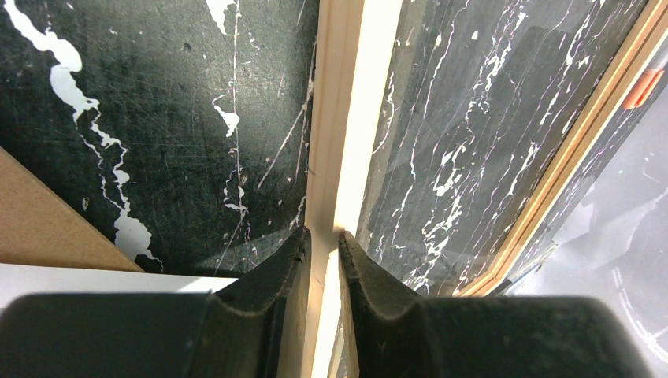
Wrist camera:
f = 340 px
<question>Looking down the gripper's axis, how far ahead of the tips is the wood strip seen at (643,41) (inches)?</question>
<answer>8.2 inches</answer>
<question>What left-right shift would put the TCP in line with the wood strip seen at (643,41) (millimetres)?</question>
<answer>279 millimetres to the right</answer>
